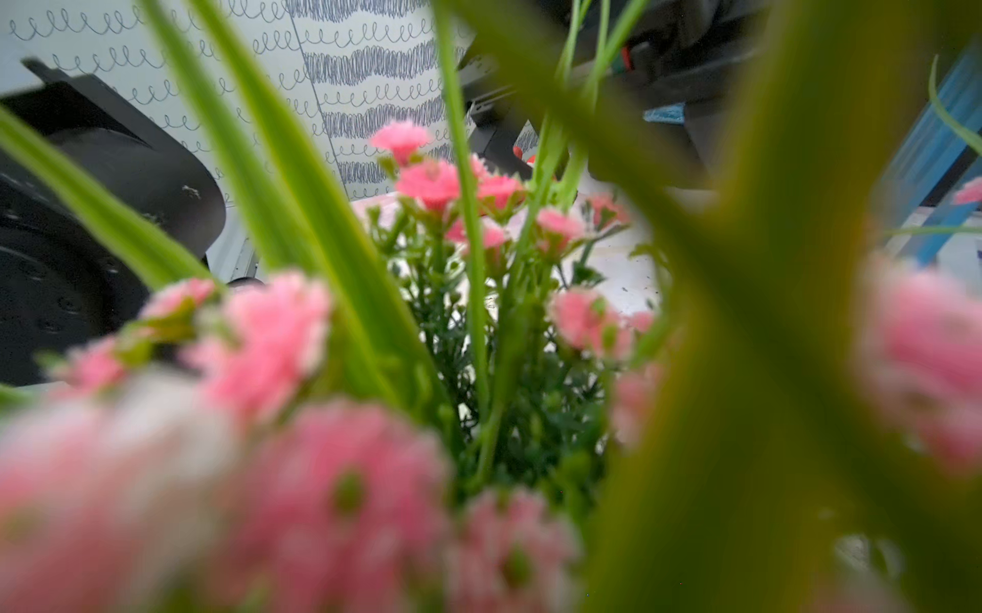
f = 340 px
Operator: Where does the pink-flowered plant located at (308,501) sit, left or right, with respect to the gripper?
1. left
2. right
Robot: 1. left
